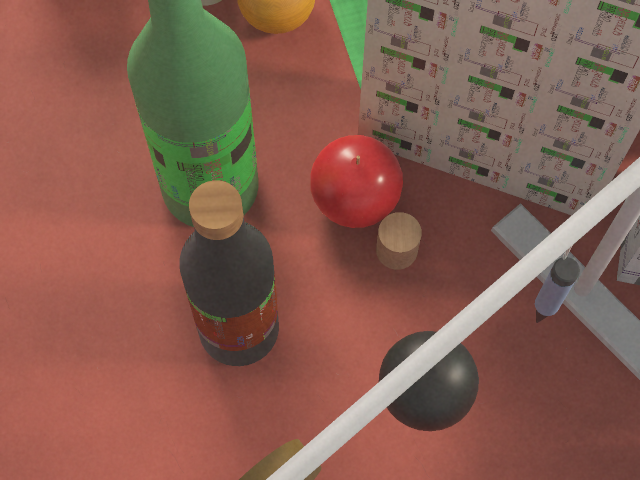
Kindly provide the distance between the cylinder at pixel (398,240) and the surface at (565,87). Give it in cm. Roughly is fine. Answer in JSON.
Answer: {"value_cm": 18}
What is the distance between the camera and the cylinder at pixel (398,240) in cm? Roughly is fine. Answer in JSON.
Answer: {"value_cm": 89}
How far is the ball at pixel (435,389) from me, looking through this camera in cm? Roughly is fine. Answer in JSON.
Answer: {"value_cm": 66}
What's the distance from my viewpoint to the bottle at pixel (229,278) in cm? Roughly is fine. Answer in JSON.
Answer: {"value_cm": 75}
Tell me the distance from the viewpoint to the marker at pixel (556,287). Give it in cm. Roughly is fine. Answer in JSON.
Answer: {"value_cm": 72}
